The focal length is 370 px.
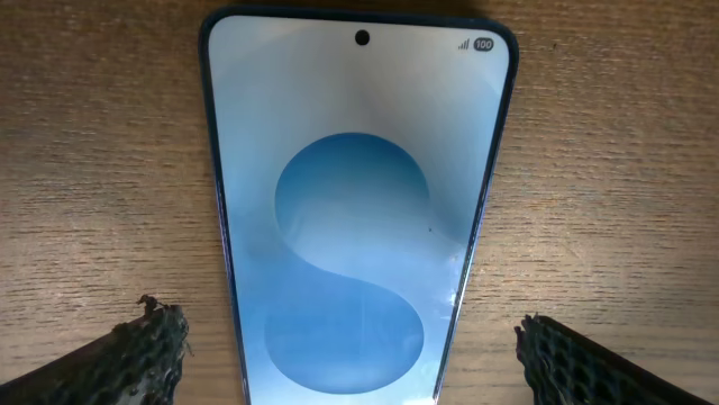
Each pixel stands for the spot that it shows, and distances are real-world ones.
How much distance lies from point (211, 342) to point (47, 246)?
0.063m

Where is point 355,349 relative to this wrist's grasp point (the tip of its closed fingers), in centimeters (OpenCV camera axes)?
(-0.1, 2.0, 3.7)

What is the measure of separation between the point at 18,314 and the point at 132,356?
0.086 meters

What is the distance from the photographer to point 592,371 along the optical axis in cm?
7.4

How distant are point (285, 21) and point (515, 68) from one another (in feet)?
0.192

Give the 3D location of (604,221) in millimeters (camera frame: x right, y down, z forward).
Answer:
(83, 6, 123)

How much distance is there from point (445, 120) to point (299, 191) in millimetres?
45

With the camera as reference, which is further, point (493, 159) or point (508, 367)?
point (508, 367)

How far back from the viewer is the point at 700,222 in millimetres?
125

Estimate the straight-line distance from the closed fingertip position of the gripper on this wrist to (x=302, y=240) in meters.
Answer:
0.032

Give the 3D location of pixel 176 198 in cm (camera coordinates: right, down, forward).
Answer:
(-5.6, -0.1, 11.2)

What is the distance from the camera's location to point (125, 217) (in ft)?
0.373

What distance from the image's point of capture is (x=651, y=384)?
0.208 feet

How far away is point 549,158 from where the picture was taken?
112 millimetres

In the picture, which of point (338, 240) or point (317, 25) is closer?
point (317, 25)

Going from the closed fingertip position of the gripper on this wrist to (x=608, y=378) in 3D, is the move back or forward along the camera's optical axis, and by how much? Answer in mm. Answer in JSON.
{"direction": "back", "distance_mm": 26}

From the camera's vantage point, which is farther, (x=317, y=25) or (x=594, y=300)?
(x=594, y=300)

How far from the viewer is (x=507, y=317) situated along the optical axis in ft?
0.460

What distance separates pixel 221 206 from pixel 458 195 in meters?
0.070

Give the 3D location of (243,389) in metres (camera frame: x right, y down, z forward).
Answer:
(-0.048, 0.077, 0.149)

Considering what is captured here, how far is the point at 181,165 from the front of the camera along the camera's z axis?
10.7 cm

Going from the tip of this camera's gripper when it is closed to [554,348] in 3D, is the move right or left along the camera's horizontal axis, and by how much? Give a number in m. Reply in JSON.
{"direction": "right", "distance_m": 0.048}

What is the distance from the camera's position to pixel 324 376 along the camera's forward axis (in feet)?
0.452

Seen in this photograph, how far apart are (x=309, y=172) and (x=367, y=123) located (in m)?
0.021

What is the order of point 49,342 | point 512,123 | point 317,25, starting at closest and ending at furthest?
point 317,25, point 512,123, point 49,342

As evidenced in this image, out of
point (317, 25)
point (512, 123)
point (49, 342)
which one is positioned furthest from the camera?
point (49, 342)

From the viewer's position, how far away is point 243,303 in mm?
122
